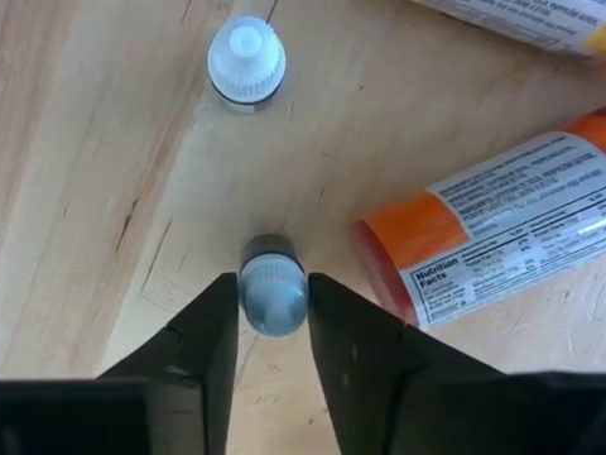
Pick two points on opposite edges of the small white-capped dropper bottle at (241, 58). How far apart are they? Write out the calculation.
Actual size ~ 1.9 cm
Opposite edges: (216, 33), (274, 91)
Apparent size = sqrt((274 - 216)**2 + (91 - 33)**2) = 82 px
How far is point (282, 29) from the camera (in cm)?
11.9
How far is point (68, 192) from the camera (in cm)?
13.0
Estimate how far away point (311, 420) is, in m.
0.141
